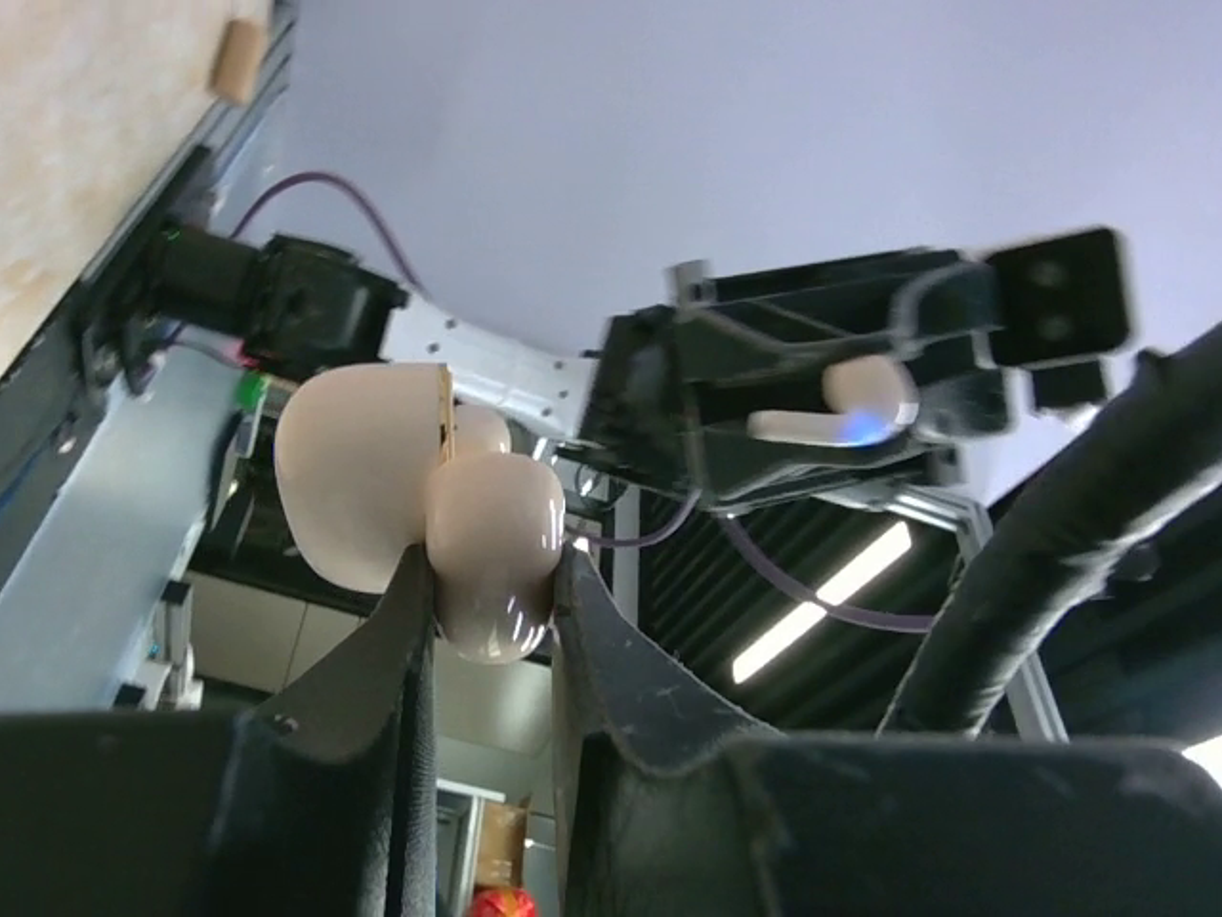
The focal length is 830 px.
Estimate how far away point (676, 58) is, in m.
0.692
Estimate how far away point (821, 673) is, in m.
3.291
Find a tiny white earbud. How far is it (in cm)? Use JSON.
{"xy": [867, 386], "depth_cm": 17.2}
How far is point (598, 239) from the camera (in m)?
0.834
